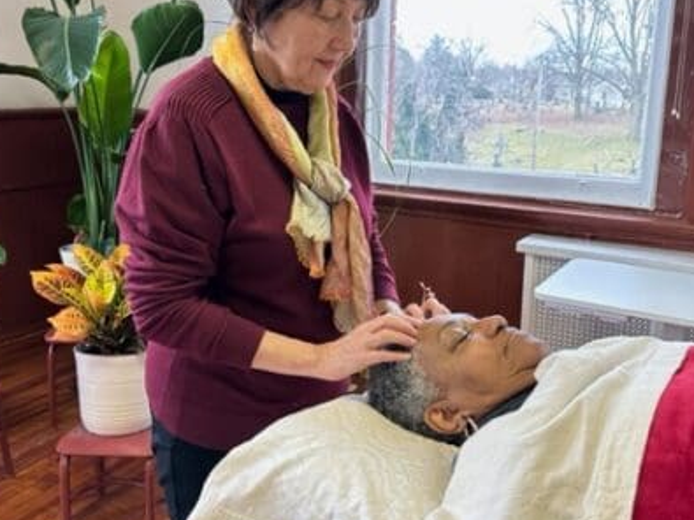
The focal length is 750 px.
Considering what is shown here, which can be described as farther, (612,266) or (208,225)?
(612,266)

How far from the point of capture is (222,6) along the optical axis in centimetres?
289

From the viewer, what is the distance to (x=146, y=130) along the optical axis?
1.03 metres

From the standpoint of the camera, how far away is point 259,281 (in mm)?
1108

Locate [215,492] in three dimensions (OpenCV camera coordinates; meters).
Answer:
(-0.18, 0.31, 1.02)

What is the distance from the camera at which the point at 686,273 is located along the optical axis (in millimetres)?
2022

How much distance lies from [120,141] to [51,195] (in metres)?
1.00

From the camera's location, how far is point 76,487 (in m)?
2.33

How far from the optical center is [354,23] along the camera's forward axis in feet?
3.48

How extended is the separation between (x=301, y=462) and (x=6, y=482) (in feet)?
5.60

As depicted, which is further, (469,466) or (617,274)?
(617,274)

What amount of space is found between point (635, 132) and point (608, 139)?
0.08 m

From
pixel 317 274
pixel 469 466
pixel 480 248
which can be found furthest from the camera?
pixel 480 248

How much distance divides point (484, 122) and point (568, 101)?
29 centimetres

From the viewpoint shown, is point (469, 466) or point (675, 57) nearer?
point (469, 466)

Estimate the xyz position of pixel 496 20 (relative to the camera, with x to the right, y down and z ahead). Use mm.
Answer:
(480, -772, 2394)

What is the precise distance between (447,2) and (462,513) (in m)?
1.99

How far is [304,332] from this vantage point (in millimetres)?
1168

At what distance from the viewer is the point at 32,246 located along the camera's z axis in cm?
330

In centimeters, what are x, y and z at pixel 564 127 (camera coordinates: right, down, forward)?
(69, -42, 236)

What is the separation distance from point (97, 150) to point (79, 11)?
1001 mm

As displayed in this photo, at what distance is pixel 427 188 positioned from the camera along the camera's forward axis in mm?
2598

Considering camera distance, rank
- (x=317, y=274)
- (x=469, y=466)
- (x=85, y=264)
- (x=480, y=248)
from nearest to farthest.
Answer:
1. (x=469, y=466)
2. (x=317, y=274)
3. (x=85, y=264)
4. (x=480, y=248)
